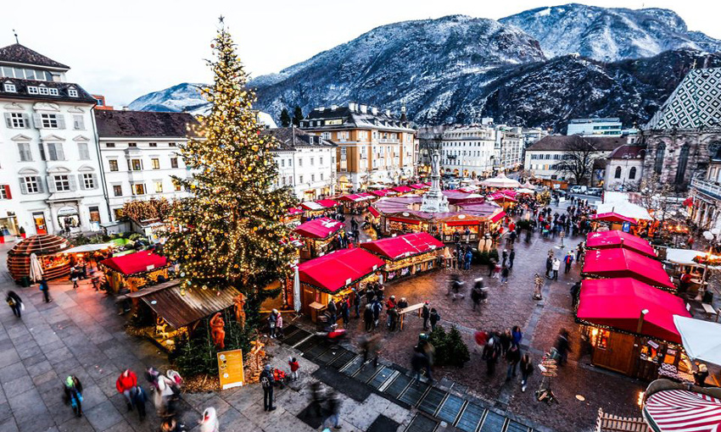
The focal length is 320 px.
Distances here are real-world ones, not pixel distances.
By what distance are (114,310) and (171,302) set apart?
18.4ft

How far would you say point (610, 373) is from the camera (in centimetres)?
1089

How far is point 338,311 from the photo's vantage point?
14383 millimetres

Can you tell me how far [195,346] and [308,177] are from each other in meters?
36.6

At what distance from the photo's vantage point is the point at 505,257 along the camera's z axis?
65.1 feet

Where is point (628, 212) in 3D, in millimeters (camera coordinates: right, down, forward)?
(20600, -293, 24359)

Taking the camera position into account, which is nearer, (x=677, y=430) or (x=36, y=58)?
(x=677, y=430)

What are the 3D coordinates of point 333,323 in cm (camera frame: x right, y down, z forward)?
(-112, 450, 1330)

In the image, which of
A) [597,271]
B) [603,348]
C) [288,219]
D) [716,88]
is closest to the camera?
[603,348]

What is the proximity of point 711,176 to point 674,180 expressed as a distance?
1627 centimetres

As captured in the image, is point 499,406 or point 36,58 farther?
point 36,58

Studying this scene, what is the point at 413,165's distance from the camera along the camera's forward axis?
7738 centimetres

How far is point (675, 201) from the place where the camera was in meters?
40.8

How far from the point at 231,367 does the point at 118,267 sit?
970 cm

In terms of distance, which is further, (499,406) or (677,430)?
(499,406)

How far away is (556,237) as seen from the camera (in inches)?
1121

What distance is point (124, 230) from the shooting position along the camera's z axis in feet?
99.9

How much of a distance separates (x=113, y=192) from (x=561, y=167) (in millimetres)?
79289

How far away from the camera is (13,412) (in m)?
9.01

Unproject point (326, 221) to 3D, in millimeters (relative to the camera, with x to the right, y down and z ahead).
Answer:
(-2634, 423, 24344)

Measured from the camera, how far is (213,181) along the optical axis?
12.3 metres

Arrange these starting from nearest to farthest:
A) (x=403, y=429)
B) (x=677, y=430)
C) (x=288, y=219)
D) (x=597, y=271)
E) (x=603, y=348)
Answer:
(x=677, y=430) → (x=403, y=429) → (x=603, y=348) → (x=597, y=271) → (x=288, y=219)

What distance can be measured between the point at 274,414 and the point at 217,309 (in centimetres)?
472
